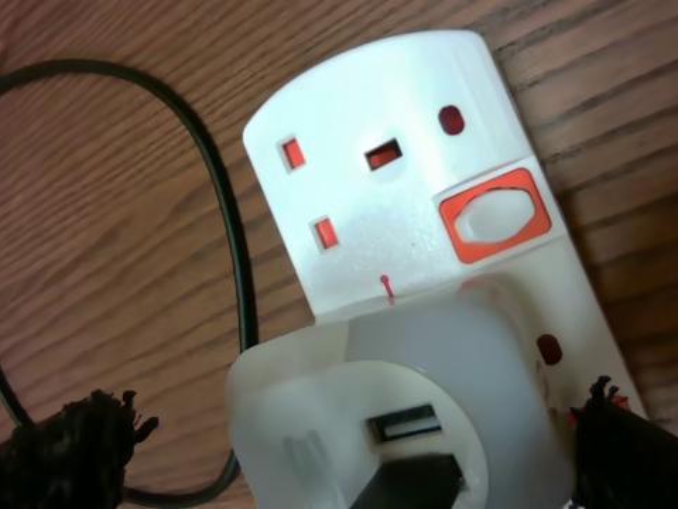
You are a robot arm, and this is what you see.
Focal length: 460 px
| farther item, the orange-framed rocker switch at (493, 217) vs the black plug at (420, 485) | The orange-framed rocker switch. |
| farther item, the white adapter at (331, 396) vs the socket at (375, 212) | The socket. |
| the orange-framed rocker switch at (493, 217) width (real) | 2 centimeters. |
